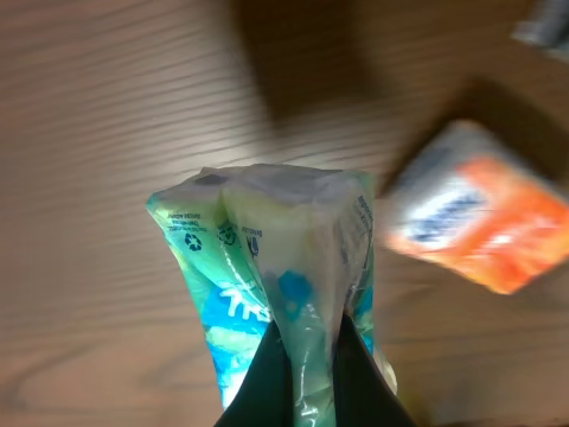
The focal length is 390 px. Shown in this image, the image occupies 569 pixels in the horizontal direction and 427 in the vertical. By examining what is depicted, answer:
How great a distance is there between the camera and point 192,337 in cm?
22.2

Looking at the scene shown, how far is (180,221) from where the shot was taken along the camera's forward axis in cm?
9.6

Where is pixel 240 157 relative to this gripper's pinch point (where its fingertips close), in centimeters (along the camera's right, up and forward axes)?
(-2.2, 5.7, 6.1)

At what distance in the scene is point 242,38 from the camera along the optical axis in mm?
130

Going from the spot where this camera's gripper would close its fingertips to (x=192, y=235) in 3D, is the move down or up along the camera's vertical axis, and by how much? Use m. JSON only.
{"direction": "up", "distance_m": 0.029}

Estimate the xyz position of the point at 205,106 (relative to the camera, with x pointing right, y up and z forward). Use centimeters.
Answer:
(-2.9, 4.0, 14.4)

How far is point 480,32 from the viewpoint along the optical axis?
0.423 feet

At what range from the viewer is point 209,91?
141mm

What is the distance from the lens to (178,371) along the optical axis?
24.2cm

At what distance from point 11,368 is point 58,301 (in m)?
0.073

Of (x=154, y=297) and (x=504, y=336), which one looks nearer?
(x=154, y=297)

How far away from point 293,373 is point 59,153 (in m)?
0.131

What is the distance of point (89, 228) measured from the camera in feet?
0.576

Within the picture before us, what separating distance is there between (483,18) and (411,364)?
0.667ft

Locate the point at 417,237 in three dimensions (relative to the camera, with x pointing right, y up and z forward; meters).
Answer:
(0.054, -0.010, 0.153)

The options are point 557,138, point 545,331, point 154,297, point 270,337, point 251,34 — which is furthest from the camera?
point 545,331

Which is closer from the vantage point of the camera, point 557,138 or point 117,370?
point 557,138

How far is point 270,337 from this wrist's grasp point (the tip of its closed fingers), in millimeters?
16

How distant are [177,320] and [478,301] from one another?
168mm

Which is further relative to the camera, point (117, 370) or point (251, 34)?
point (117, 370)

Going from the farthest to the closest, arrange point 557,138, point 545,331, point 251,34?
1. point 545,331
2. point 557,138
3. point 251,34

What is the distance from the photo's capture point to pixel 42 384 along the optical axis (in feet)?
0.806

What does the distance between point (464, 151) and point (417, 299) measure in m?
0.098

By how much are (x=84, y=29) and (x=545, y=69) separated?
163 mm

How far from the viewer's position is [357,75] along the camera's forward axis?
137 mm

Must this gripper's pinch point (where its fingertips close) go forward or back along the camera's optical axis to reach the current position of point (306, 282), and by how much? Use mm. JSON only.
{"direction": "back", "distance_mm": 17}

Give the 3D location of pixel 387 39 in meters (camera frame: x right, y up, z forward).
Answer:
(0.035, 0.060, 0.130)
